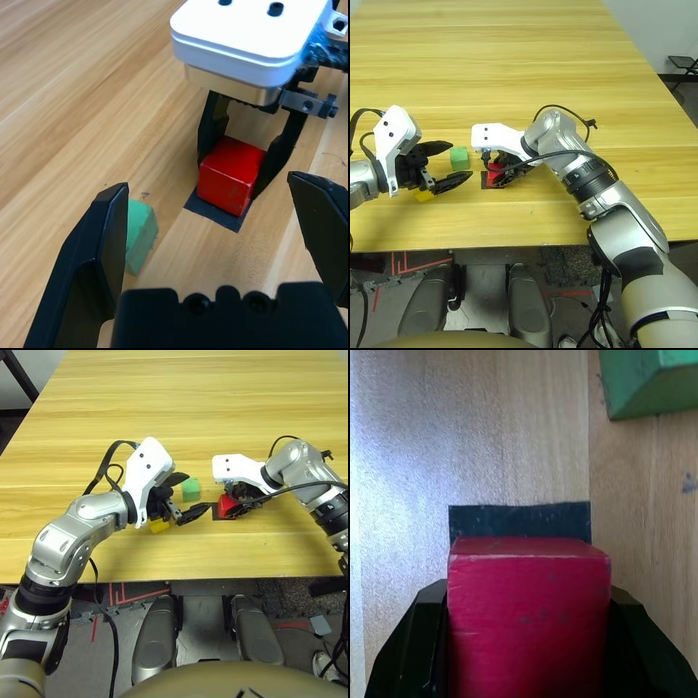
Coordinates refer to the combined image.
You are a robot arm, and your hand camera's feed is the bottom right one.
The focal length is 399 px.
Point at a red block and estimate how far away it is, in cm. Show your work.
Position in the image: (527, 630)
Edge pixels: (448, 621), (606, 621)
Apparent size = 606 - 448 = 158 px
Physical size ≈ 4.0 cm
Distance = focal length * physical size / apparent size = 399 * 4.0 / 158 = 10.1 cm
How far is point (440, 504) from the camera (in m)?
0.140
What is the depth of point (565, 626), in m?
0.101
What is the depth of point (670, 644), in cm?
9.1
